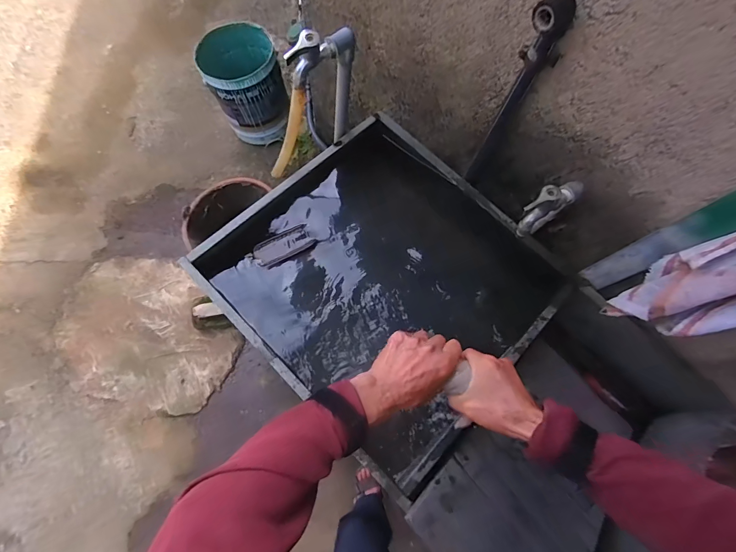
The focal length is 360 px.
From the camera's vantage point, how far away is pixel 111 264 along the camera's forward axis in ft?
4.616

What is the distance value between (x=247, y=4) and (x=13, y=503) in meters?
2.353

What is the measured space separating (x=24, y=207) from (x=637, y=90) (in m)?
2.042

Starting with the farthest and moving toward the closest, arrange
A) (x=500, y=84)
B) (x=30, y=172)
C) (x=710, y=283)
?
(x=30, y=172) → (x=500, y=84) → (x=710, y=283)

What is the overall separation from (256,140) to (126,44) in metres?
0.909

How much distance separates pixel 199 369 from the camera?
4.203 feet

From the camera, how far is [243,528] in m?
0.243

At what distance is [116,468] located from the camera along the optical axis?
118.0cm

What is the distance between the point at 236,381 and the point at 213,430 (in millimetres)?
176

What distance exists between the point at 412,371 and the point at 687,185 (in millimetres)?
465

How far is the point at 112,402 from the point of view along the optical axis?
1.247 metres

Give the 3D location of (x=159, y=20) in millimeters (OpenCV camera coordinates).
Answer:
(-1061, -1296, 1817)

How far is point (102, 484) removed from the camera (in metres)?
1.165

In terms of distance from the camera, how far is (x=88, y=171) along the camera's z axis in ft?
5.075

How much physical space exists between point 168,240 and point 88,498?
2.986ft

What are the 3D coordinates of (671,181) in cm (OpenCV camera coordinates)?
(43.1, -13.4, 50.7)

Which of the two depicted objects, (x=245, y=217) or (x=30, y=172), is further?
(x=30, y=172)

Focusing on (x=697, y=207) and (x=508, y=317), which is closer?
(x=697, y=207)

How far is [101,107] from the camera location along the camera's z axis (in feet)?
5.429

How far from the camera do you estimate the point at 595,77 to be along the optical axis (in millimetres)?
487

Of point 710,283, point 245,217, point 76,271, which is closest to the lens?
point 710,283

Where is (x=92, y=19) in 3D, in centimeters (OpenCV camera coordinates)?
(-138.8, -129.1, 180.1)

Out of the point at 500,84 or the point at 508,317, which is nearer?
the point at 500,84
